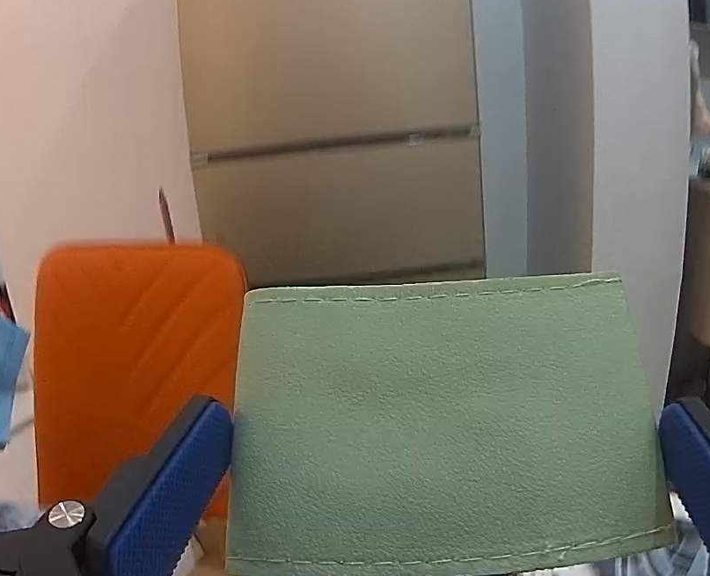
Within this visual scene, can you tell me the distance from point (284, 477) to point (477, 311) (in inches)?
2.24

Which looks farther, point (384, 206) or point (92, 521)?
point (384, 206)

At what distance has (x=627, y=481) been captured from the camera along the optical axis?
98 millimetres

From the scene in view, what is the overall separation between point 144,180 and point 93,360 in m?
0.940

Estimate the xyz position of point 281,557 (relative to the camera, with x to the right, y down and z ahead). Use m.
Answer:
(-0.017, 0.056, 0.103)

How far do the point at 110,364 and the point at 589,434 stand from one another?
611 mm

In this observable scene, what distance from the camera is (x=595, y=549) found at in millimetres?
93

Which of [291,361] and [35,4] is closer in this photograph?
[291,361]

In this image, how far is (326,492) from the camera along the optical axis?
0.355 ft

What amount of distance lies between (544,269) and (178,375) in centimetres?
105.2

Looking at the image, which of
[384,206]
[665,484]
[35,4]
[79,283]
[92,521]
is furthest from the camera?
[35,4]

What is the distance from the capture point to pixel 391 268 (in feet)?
3.191

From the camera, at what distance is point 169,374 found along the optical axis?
0.577 meters

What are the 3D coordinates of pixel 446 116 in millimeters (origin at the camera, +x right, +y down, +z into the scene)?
(151, -292, 878)

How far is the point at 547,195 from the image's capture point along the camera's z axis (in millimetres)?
1276

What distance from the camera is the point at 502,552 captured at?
0.097 m

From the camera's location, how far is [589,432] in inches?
4.11

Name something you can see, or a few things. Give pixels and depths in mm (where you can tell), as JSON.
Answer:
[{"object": "pale green stitched pouch", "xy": [442, 428], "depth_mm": 110}, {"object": "blue pack", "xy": [3, 344]}]
